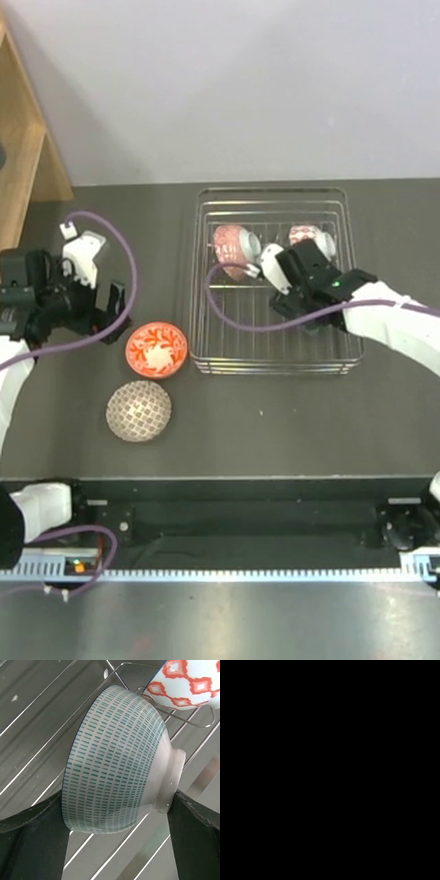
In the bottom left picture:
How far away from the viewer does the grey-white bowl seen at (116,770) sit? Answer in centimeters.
Around 10cm.
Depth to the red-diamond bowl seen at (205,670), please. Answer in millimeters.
It's 123mm away.
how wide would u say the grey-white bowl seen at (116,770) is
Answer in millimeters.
I'd put it at 67mm.
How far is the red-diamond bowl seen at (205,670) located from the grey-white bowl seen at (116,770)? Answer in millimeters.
~86mm
